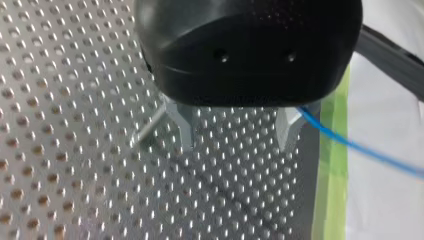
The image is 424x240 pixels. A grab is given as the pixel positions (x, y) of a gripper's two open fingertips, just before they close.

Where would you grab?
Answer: [[343, 133], [344, 159]]

